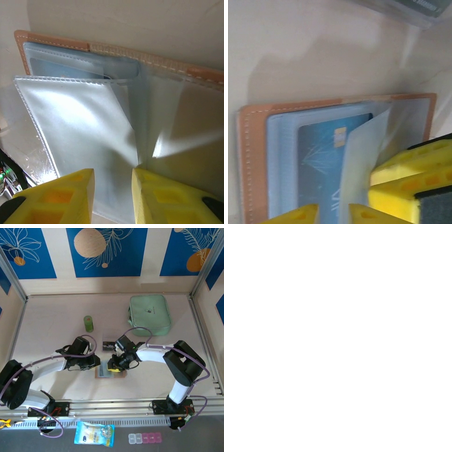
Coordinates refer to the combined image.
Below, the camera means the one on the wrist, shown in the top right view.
- end effector advance needed to reach the blue card at (318, 166): 3 cm
